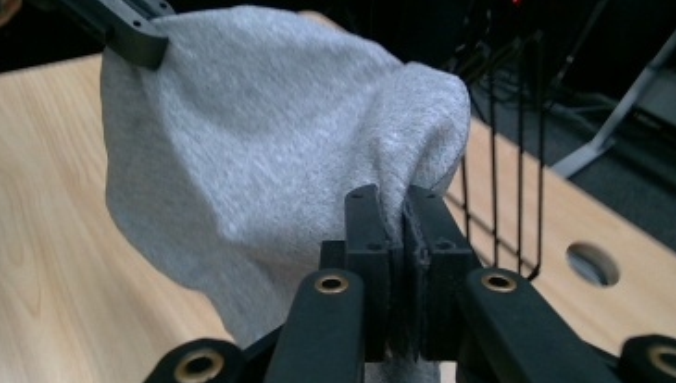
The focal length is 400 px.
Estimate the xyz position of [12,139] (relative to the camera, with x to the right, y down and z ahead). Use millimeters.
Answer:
(-308, -49, 390)

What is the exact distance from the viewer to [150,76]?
0.179 meters

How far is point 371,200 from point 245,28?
113 mm

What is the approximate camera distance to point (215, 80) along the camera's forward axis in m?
0.175

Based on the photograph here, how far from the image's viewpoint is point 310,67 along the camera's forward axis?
0.175 metres

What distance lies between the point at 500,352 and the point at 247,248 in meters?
0.121

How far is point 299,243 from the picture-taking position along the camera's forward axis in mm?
136

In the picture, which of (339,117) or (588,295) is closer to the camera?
(339,117)

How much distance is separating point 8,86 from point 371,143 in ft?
1.591

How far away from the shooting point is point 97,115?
1.398 ft

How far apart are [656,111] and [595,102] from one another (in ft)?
1.565

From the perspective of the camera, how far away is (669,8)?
146.3cm

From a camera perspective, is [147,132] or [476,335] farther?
[147,132]

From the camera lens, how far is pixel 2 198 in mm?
344

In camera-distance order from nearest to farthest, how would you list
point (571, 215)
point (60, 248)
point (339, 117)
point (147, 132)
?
1. point (339, 117)
2. point (147, 132)
3. point (60, 248)
4. point (571, 215)

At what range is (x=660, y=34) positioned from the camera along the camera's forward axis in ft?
5.020

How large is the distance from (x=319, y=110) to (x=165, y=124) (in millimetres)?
68

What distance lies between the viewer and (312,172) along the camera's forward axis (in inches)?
6.16

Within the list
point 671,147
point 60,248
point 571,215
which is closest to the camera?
point 60,248

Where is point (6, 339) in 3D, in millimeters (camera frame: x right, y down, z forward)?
(-215, 97, 269)

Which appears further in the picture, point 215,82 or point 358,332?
point 215,82

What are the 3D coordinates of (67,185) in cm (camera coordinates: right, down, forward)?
(-23.7, -0.5, 36.0)
